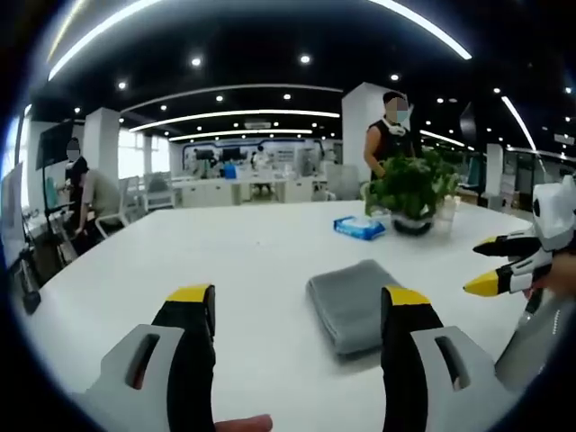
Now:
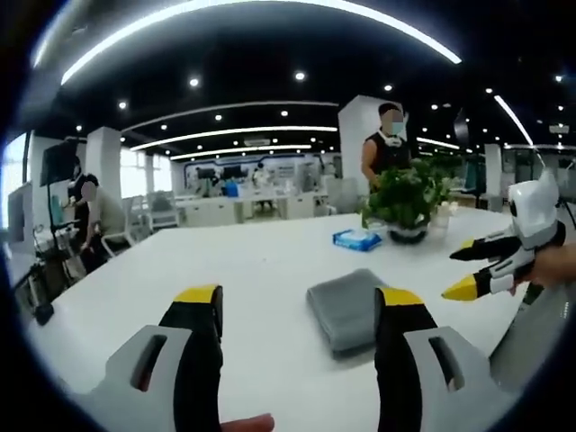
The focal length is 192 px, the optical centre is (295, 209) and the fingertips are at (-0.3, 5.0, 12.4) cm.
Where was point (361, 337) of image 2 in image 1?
[369, 339]
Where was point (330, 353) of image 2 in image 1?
[333, 352]
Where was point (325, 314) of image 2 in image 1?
[327, 309]
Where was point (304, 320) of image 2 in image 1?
[304, 313]
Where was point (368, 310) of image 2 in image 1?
[374, 307]
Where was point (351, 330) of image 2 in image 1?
[358, 331]
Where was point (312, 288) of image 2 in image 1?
[314, 279]
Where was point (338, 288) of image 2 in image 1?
[342, 279]
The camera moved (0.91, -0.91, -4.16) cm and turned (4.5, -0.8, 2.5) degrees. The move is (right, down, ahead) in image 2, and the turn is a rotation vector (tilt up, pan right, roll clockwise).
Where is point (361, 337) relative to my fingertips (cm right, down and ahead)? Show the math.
Same point in image 1: (369, 339)
Lens distortion: too large to triangulate
Depth by eye ≈ 21.5 cm
Right of the camera ≈ 9.4 cm
Down from the camera ≈ 18.1 cm
From the fingertips = (right, down, depth) - fingertips = (9.4, 18.1, 21.5) - (-0.3, 5.0, 12.4) = (9.7, 13.1, 9.1) cm
Between the fingers? no
